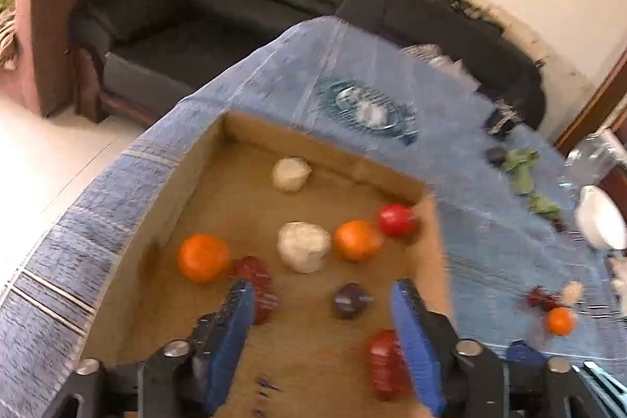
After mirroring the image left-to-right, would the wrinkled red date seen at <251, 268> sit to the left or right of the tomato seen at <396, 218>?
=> Right
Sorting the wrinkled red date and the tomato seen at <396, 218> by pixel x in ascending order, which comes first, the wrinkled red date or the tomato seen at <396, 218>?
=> The wrinkled red date
